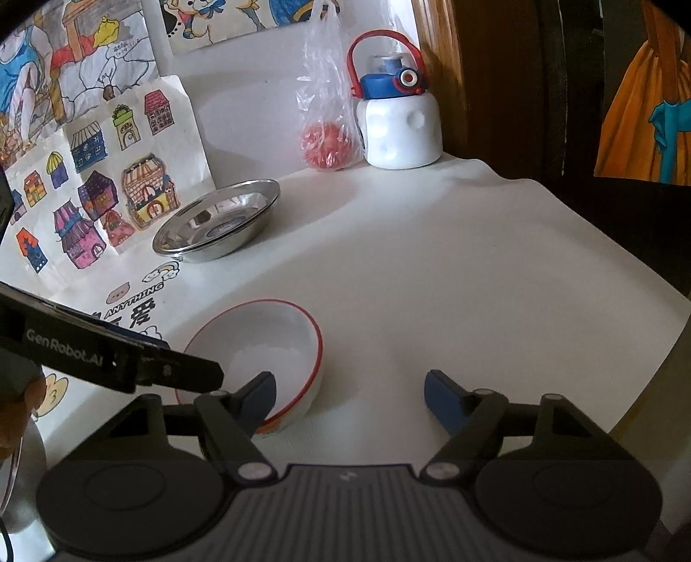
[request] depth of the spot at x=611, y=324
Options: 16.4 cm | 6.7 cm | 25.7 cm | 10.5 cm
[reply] 16.4 cm
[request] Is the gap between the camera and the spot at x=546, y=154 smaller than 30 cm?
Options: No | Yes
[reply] No
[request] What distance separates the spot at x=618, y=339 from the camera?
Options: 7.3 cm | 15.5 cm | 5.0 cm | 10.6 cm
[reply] 15.5 cm
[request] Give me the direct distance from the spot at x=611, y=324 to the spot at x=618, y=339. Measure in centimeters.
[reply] 1.3 cm
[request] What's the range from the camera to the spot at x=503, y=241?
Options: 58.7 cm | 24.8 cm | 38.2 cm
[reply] 24.8 cm
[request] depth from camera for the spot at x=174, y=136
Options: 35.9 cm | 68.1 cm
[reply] 35.9 cm
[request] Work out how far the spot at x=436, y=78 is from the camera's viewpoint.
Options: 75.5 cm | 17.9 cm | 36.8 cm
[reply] 36.8 cm
